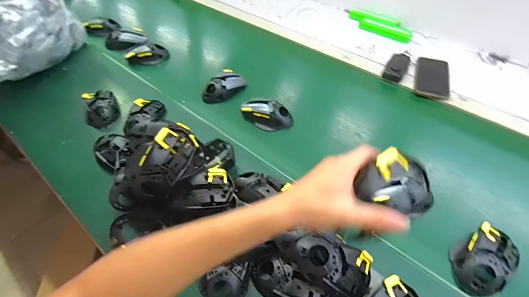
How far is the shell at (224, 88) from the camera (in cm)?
71.1
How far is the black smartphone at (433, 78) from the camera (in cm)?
73.2
